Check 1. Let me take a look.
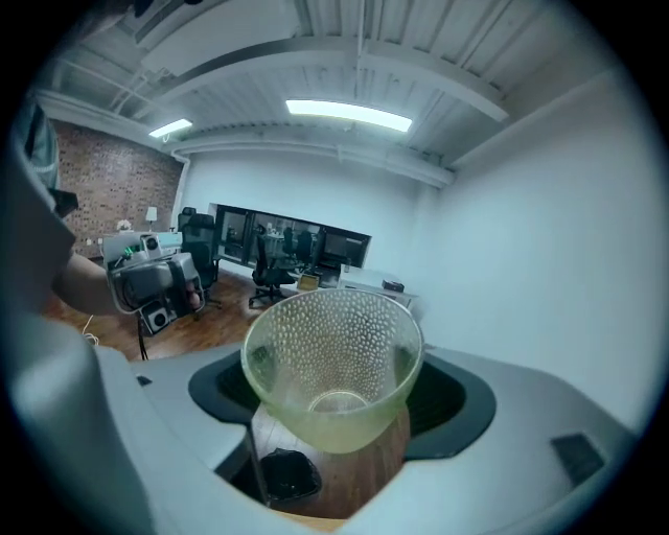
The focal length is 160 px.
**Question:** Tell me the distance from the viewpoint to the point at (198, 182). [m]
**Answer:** Maybe 2.47 m.

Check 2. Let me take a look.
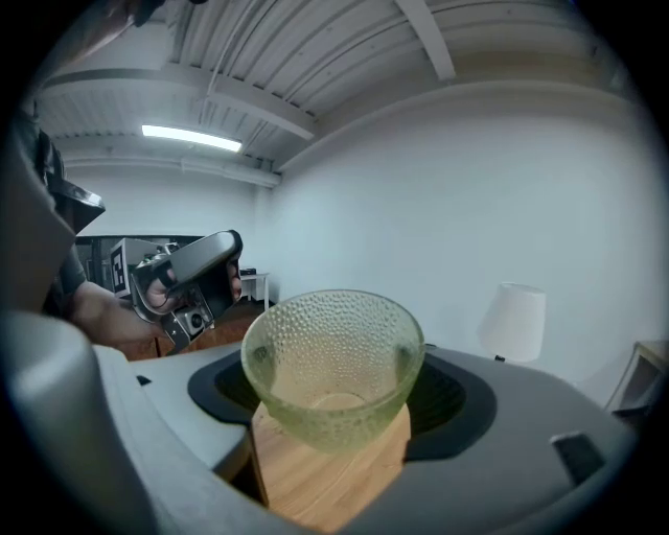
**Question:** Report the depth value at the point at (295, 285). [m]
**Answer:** 2.06 m, roughly.

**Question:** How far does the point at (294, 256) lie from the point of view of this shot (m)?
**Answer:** I'd say 2.03 m.

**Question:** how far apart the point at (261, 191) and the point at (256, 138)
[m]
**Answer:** It's about 0.87 m.

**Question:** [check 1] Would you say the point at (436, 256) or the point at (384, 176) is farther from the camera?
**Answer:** The point at (384, 176) lies farther out.

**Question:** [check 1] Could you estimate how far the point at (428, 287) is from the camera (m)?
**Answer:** 1.75 m, roughly.

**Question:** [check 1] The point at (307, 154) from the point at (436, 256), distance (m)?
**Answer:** Somewhere around 2.39 m.

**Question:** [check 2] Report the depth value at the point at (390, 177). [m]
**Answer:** The depth is 1.08 m.

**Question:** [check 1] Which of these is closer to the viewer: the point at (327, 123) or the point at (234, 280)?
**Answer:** The point at (327, 123) is in front.

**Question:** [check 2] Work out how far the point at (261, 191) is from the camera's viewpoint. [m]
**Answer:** It's about 2.41 m away.

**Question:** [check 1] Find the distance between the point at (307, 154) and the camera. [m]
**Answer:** Close to 2.21 m.

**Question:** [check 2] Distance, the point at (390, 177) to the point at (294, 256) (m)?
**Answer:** Looks like 1.45 m.

